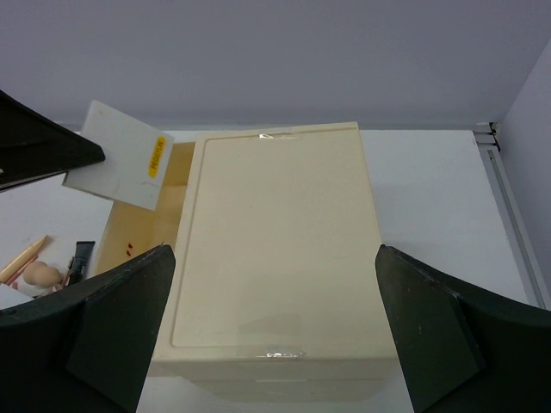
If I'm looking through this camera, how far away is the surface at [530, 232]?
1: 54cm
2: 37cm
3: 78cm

1

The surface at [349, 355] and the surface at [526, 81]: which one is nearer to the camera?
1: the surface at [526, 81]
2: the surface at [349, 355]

2

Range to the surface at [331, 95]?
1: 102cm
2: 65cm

2

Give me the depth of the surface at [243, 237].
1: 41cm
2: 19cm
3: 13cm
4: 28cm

4

